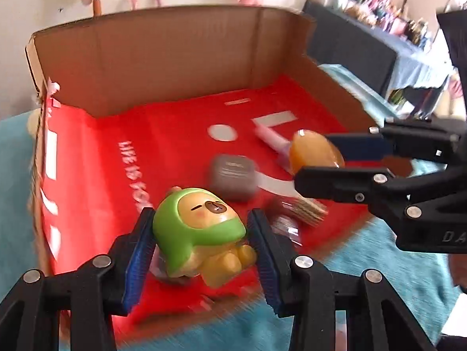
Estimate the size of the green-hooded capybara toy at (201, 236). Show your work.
Physical size: about 3.5 cm
Opposite edges: (162, 253), (241, 221)
Size in pixels = sqrt((241 - 162)^2 + (253 - 221)^2) = 85 px
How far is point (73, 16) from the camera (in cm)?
86.5
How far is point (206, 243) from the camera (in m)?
0.089
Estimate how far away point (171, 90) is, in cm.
32.2
